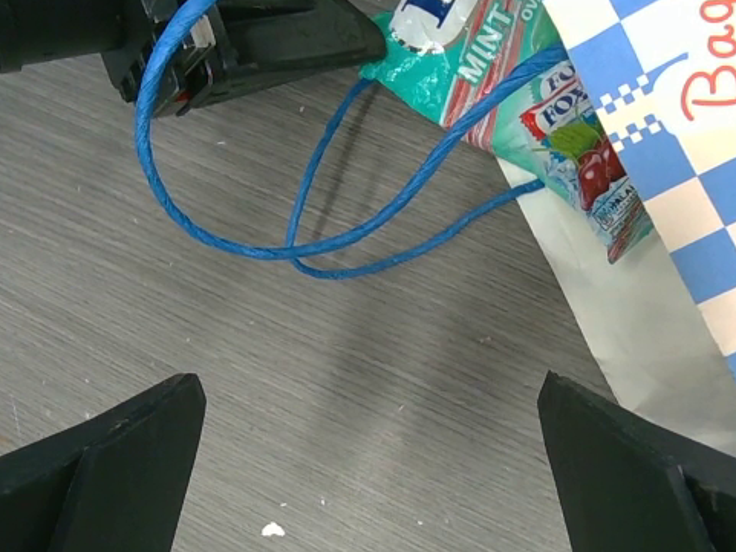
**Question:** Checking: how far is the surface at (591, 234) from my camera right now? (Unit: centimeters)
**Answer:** 25.9 cm

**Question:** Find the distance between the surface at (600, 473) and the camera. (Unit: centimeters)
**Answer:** 10.8 cm

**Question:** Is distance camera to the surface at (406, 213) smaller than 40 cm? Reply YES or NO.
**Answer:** YES

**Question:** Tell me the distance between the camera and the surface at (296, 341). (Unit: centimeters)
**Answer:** 27.7 cm

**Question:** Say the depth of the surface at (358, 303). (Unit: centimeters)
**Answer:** 27.5 cm

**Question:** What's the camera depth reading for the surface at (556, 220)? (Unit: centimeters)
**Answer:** 26.3 cm

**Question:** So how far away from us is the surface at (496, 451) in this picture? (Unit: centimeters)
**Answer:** 25.6 cm

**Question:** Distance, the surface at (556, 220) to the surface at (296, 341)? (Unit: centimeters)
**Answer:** 12.8 cm

